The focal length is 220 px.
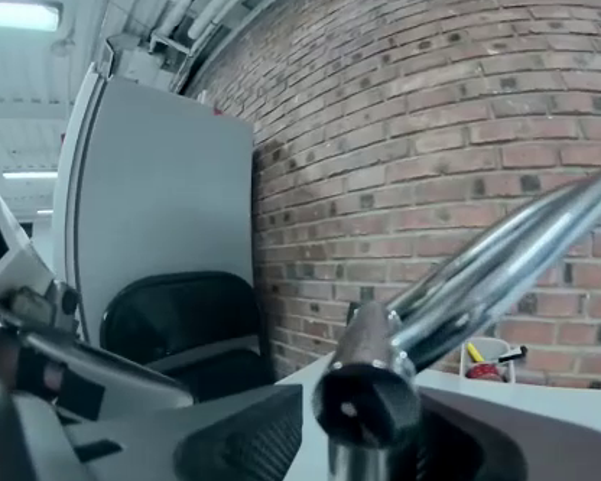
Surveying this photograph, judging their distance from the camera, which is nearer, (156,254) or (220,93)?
(156,254)

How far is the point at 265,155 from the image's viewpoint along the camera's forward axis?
0.830 metres

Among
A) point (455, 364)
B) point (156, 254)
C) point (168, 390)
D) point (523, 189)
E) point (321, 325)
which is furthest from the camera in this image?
point (321, 325)

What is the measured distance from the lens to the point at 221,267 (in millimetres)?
643

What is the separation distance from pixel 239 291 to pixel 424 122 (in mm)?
630

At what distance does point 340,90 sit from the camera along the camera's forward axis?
60.0cm

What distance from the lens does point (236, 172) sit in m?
0.707

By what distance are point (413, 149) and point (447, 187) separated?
118 mm

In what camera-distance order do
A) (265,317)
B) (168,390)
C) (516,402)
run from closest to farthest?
(168,390), (516,402), (265,317)

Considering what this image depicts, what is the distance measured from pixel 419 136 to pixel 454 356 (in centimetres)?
49.3

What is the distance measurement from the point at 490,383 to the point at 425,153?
46.5cm

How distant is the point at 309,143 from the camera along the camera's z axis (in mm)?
669

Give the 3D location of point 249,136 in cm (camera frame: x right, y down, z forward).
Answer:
(-18.2, -36.0, 75.1)

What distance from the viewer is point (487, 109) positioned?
0.329 meters

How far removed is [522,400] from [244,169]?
3.040 feet

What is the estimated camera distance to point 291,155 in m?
0.725

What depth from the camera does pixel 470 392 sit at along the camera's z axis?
8.70 inches

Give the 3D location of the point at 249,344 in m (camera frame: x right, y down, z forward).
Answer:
(-0.163, 0.305, 0.610)

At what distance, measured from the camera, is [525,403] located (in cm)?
18.1

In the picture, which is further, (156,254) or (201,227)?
(201,227)

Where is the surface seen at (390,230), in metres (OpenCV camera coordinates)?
(0.204, -0.028, 0.473)

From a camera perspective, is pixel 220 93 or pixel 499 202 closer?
pixel 499 202

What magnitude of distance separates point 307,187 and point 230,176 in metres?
0.242
